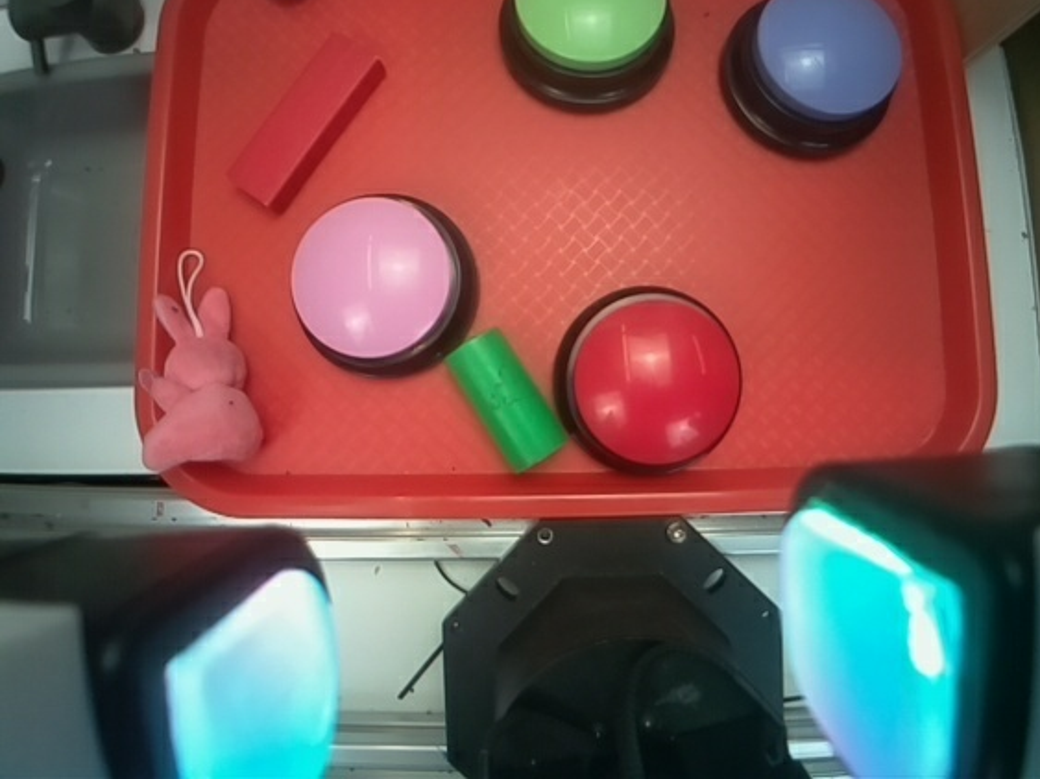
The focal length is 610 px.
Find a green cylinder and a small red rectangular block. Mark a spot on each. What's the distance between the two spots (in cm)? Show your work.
Green cylinder: pixel (505, 397), depth ≈ 26.3 cm
Small red rectangular block: pixel (307, 120), depth ≈ 28.9 cm
Difference in the image plane ≈ 16.4 cm
Depth difference = 28.9 − 26.3 = 2.6 cm
Total distance = √(difference in the image plane² + depth difference²) = √(16.4² + 2.6²) = 16.6 cm
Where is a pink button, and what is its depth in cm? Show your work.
Position in the image: (377, 281)
Edge pixels: (375, 196), (375, 370)
Apparent size = 370 − 196 = 174 px
True size ≈ 7.7 cm
Distance = focal length × true size ÷ apparent size = 610 × 7.7 ÷ 174 = 27.0 cm
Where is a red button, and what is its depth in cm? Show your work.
Position in the image: (651, 375)
Edge pixels: (655, 294), (655, 467)
Apparent size = 467 − 294 = 173 px
True size ≈ 7.6 cm
Distance = focal length × true size ÷ apparent size = 610 × 7.6 ÷ 173 = 26.8 cm
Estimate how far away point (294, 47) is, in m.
0.306
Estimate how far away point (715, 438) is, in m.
0.268
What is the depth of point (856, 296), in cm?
30.1
